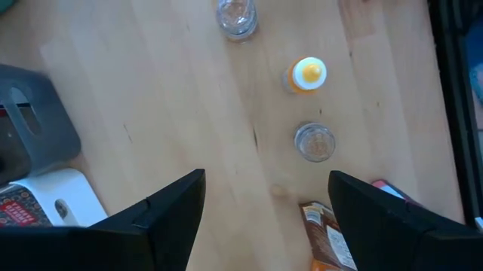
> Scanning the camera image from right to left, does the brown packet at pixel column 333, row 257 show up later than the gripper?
no
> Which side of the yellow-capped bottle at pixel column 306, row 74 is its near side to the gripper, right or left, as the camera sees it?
left
